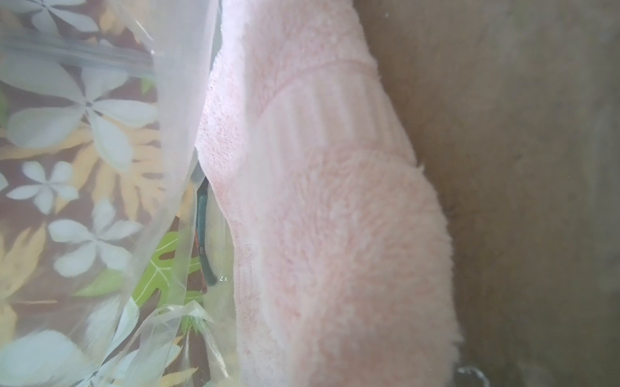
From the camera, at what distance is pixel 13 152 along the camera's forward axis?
52.6 centimetres

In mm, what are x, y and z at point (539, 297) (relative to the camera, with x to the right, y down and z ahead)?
(52, 22, 57)

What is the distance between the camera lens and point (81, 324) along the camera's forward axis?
51.5 cm

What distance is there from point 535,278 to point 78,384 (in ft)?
2.332

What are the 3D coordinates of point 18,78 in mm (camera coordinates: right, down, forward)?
(-563, -207, 558)

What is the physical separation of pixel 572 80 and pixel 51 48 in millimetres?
825

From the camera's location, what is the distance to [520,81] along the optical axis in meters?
0.059

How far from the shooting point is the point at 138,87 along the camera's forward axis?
26.05 inches

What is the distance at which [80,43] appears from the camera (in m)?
0.597

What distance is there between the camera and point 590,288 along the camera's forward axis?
5.0 centimetres

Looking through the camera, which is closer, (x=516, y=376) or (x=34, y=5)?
(x=516, y=376)

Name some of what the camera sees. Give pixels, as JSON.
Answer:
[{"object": "towel", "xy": [337, 237]}]

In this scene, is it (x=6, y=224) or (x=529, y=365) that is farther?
(x=6, y=224)

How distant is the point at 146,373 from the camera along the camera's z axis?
0.543m

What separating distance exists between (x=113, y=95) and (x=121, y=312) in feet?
1.439

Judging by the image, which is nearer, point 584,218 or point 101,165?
point 584,218

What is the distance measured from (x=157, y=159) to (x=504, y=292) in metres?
0.710

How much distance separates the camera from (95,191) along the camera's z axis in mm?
571
